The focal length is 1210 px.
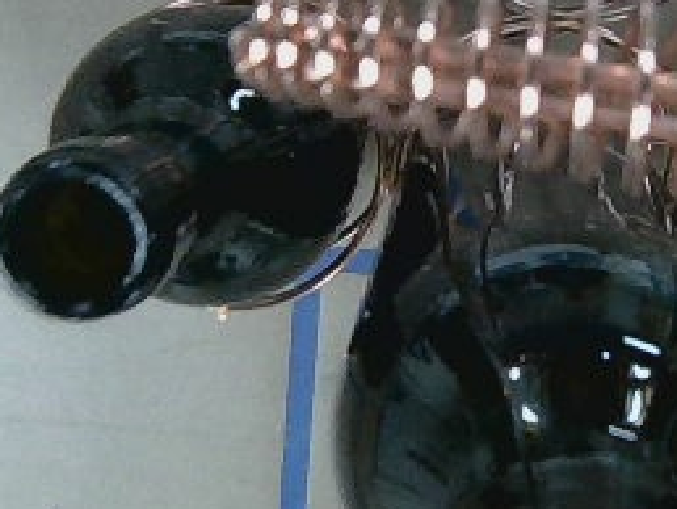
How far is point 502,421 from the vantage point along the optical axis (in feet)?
0.544

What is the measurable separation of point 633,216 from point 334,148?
9.9cm

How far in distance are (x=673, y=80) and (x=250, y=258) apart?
16.7cm

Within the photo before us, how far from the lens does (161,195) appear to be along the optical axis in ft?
0.646

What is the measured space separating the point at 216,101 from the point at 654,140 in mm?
151

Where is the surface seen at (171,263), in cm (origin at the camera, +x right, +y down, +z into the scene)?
(-2.6, 0.1, 20.1)

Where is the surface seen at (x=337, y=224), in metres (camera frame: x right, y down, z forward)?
(0.000, -0.007, 0.287)

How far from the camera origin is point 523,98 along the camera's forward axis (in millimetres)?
112

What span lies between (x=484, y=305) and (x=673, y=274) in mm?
30

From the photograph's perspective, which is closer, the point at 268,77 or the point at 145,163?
the point at 268,77

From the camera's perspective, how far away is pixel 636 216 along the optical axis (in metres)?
0.198

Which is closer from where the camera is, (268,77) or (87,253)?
(268,77)

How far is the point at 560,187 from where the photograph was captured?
0.692 ft

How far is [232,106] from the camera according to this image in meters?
0.255

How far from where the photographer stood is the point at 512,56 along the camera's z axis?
0.364 ft

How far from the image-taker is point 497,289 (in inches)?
7.00

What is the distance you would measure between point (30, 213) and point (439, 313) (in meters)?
0.064

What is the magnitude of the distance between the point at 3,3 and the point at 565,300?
0.326 metres

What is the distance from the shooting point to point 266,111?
0.854 ft

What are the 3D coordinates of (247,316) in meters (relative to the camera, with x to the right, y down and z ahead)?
(-0.033, 0.023, 0.462)
